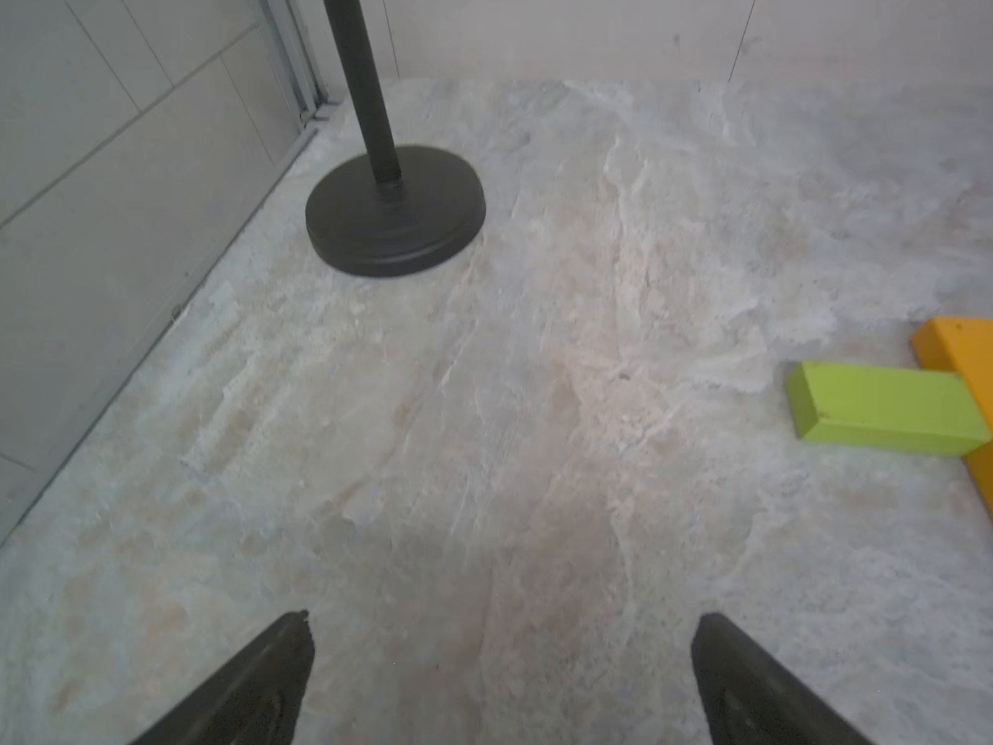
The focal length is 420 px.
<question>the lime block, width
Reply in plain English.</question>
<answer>It's about 3.0 cm across.</answer>
